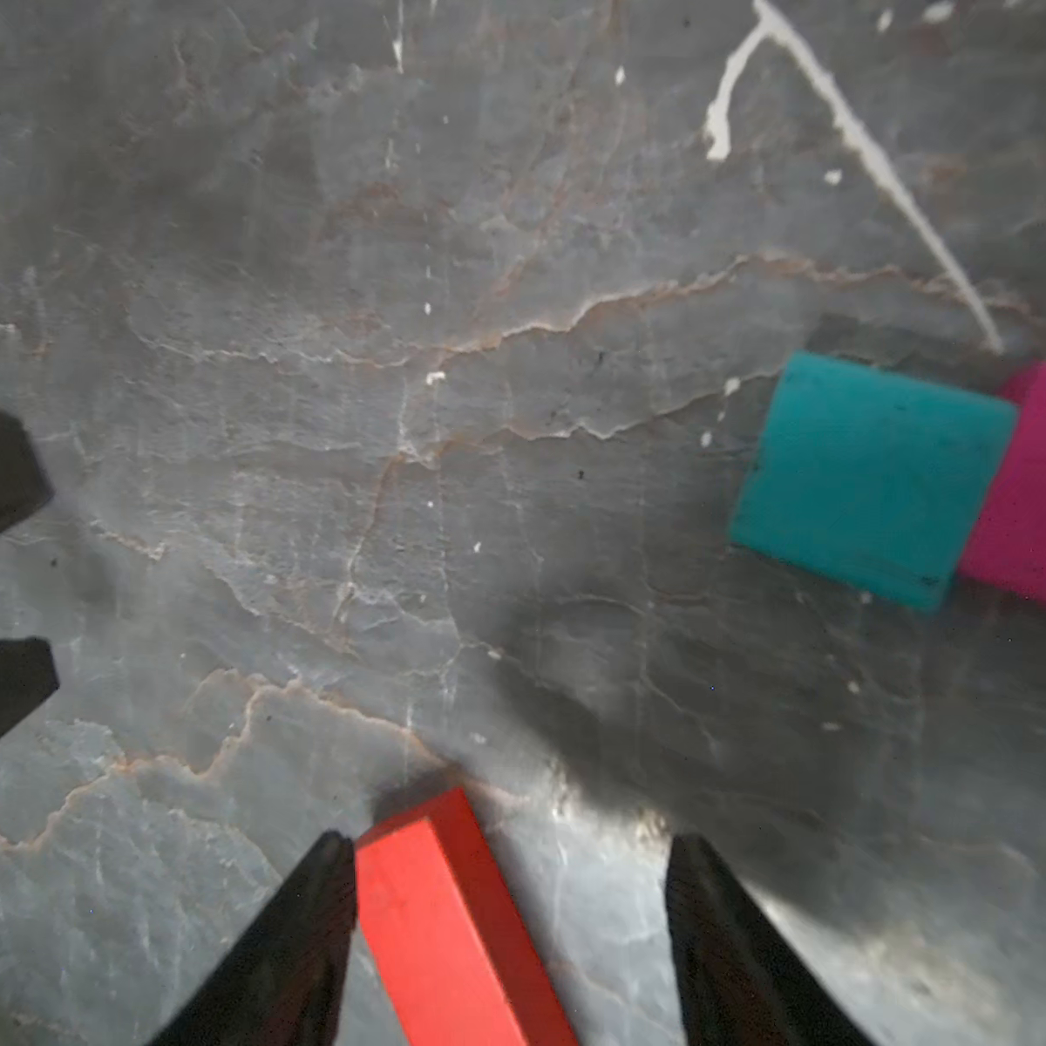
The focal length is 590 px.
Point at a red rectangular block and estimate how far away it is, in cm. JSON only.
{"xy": [464, 974], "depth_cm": 12.2}
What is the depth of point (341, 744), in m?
0.150
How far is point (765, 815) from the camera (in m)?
0.110
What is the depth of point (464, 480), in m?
0.132
